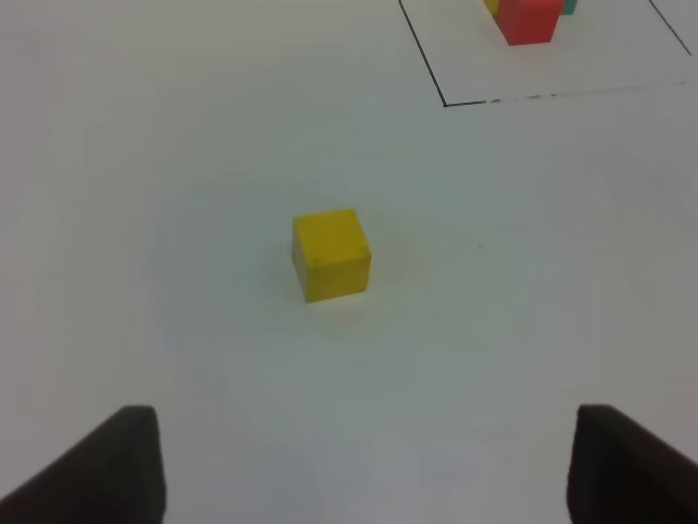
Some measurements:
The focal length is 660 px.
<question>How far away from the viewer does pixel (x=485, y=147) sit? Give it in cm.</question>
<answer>Roughly 51.5 centimeters.</answer>
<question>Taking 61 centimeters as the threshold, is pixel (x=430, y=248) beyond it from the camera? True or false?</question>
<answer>false</answer>
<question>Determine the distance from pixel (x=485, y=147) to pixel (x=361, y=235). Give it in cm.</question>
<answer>Approximately 16.6 centimeters.</answer>
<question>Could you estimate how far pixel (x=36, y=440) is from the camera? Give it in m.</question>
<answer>I'd say 0.356 meters.</answer>
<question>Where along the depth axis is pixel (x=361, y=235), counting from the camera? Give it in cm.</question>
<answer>It's 40.2 centimeters away.</answer>
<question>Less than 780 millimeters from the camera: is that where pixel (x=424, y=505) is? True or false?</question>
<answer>true</answer>
